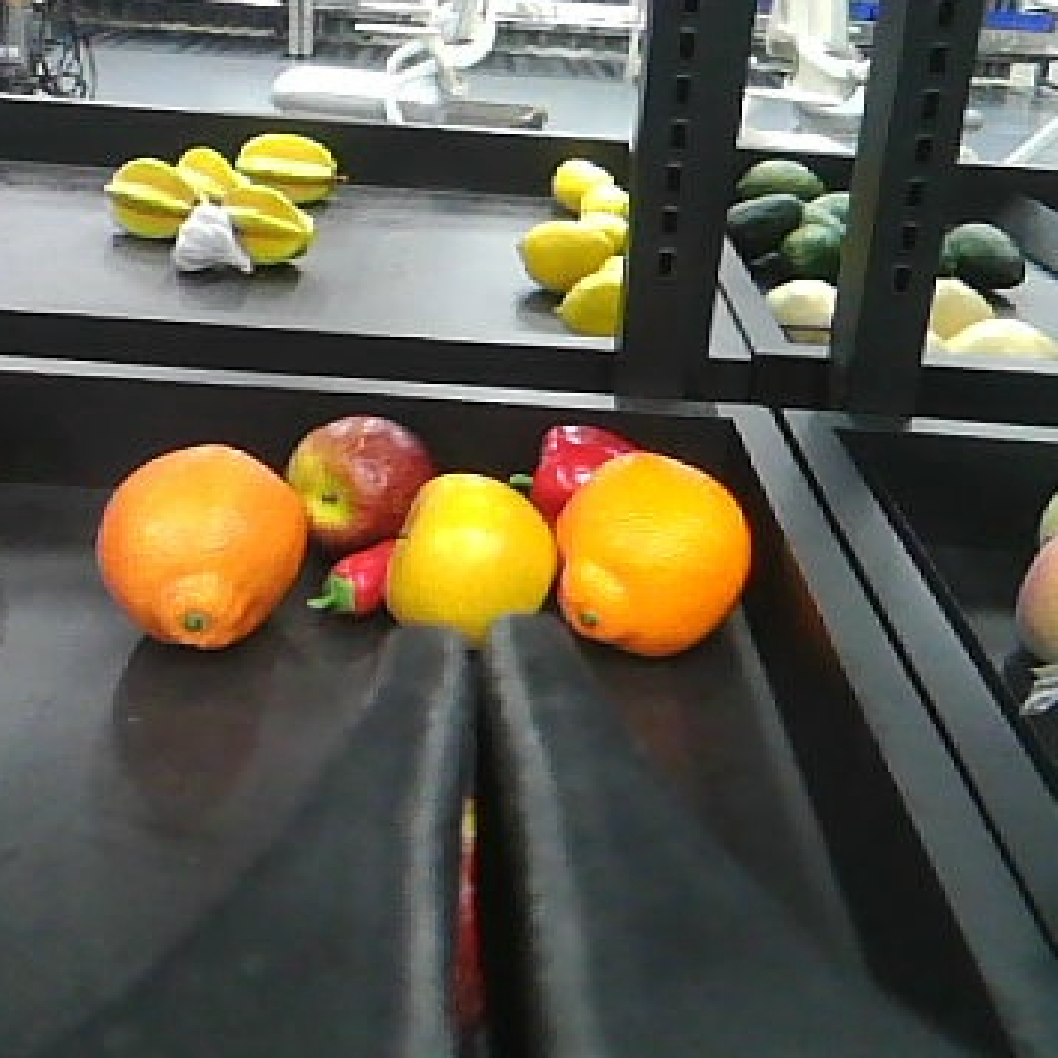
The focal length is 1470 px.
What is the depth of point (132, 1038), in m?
0.068
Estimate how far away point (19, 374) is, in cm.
82.9
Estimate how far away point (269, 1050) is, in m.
0.066
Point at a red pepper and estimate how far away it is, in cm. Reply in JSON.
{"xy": [582, 460], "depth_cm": 76.9}
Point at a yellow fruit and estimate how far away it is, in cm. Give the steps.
Position in the image: (472, 549)
Endpoints: (397, 539), (554, 574)
Size in pixels = √((554 - 397)² + (574 - 539)²) = 161 px
Real size ≈ 7.5 cm
Distance = focal length · real size / size in pixels = 1470 · 7.5 / 161 = 68.5 cm
